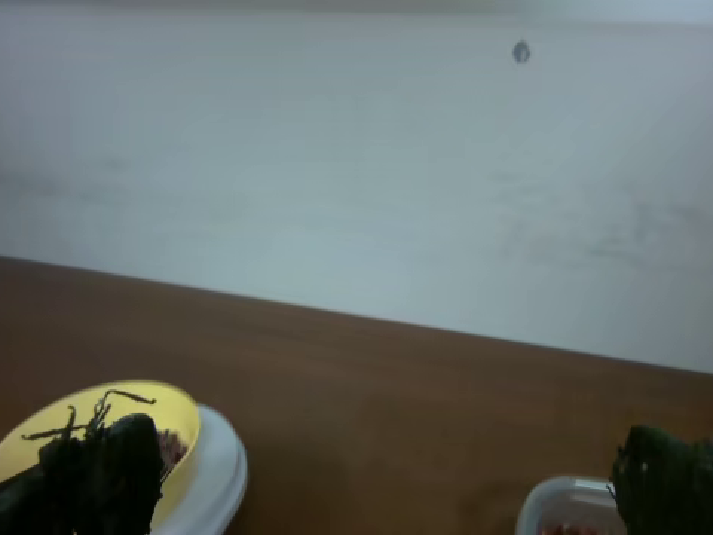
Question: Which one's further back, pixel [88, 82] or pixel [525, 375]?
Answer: pixel [88, 82]

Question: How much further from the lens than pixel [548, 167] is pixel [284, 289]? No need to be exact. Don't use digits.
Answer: seventeen centimetres

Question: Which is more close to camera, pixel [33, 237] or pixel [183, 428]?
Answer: pixel [183, 428]

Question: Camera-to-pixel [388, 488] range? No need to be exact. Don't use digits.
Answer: thirty-nine centimetres

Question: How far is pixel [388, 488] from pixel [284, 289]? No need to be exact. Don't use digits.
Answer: thirty-four centimetres

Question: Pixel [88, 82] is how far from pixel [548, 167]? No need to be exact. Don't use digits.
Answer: fifty-eight centimetres

